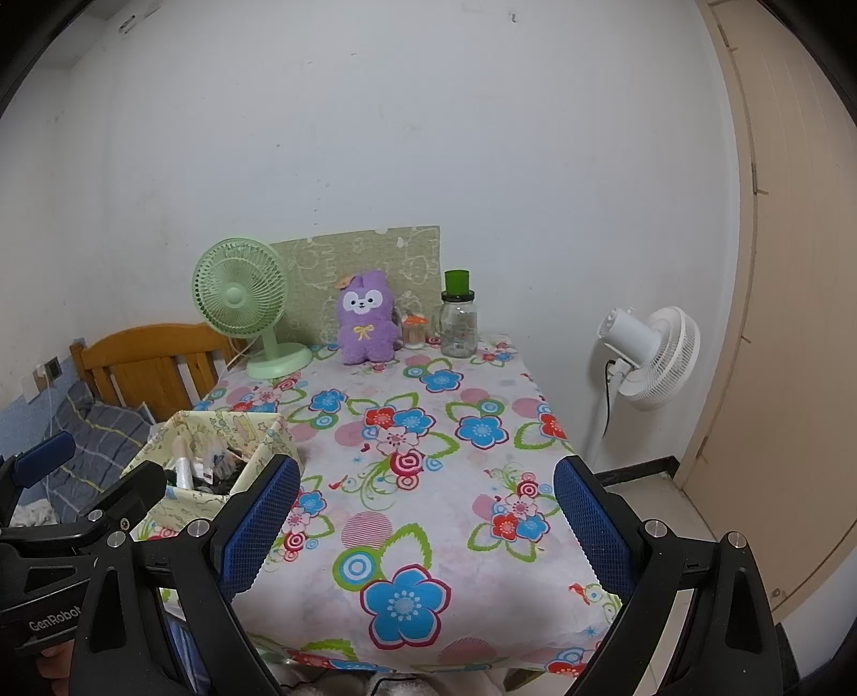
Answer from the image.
<question>If the arm was aimed at the purple plush toy at pixel (367,334) but stopped at the white fan at pixel (659,351), on which side of its target did it miss, right or left?</question>
<answer>right</answer>
<question>From the camera's perspective, is 'to the left of the white fan at pixel (659,351)' a wrong description of where the purple plush toy at pixel (367,334) is?</question>
<answer>no</answer>
<question>From the camera's view, to catch the green fan at pixel (239,279) before it topples sideways into the green lid at pixel (456,279), put the support on its left or right side?</question>
<answer>right</answer>
<question>If the green fan at pixel (239,279) were shoved sideways into the green lid at pixel (456,279), which side of the green fan at pixel (239,279) would take the hit, right or left, as the camera sees it?</question>
<answer>right</answer>
